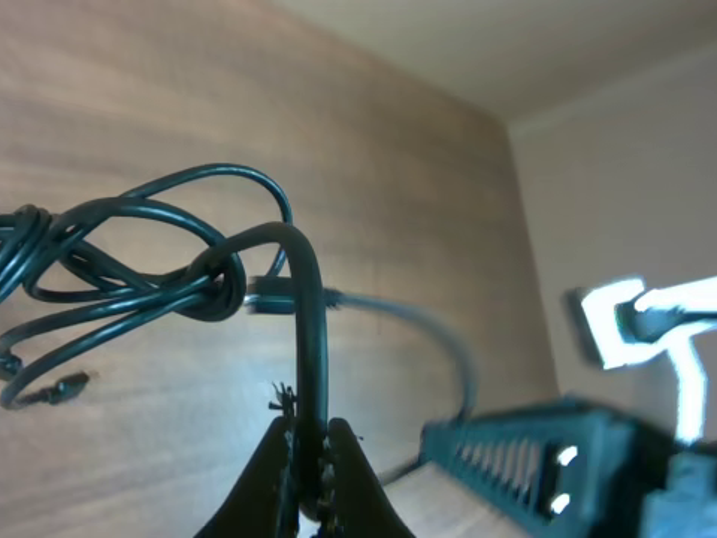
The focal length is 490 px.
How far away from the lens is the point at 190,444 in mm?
359

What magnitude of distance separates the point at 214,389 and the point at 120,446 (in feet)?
0.27

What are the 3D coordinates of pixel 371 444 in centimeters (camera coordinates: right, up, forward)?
(1.2, -18.3, 50.7)

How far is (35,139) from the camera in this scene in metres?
0.32

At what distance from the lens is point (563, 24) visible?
68.5 cm

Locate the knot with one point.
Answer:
(220,284)

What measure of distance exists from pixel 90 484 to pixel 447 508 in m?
0.42

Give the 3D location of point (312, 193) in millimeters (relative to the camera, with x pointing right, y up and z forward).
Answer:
(-50, 80, 514)

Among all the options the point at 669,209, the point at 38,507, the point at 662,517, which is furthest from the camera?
the point at 669,209

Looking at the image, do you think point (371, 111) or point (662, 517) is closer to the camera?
point (662, 517)

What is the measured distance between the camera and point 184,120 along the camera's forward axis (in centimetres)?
41.1

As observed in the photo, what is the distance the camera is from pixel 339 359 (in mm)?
497

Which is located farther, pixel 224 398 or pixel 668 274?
pixel 668 274

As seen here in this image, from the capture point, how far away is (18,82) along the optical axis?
31.4cm

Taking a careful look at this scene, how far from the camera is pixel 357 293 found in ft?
1.76

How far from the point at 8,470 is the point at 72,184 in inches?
7.53

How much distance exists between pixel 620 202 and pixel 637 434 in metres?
0.72

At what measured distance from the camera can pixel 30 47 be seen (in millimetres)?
325
